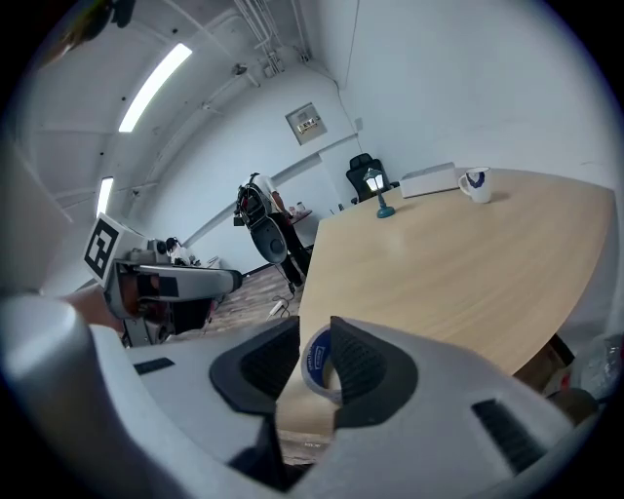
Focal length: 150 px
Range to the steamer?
No steamer in view, so I can't say.
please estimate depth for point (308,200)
2.36 m
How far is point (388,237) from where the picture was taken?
0.39 m
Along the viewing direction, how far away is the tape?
0.16 m
